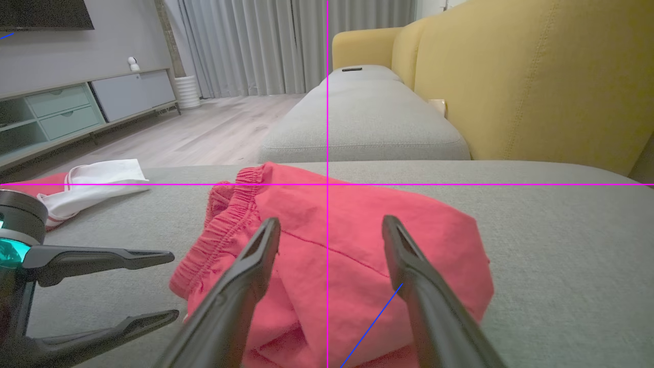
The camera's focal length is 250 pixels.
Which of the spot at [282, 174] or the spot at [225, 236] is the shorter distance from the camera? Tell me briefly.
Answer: The spot at [225, 236].
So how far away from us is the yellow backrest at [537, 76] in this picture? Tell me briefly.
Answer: 45.7 cm or so.
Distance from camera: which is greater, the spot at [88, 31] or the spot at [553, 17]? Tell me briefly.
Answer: Probably the spot at [88, 31].
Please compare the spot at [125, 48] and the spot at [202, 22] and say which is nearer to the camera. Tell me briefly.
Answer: Looks like the spot at [125, 48].
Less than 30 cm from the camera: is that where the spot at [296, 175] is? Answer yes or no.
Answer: Yes
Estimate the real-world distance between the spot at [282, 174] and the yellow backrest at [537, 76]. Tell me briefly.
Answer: About 55.2 cm.
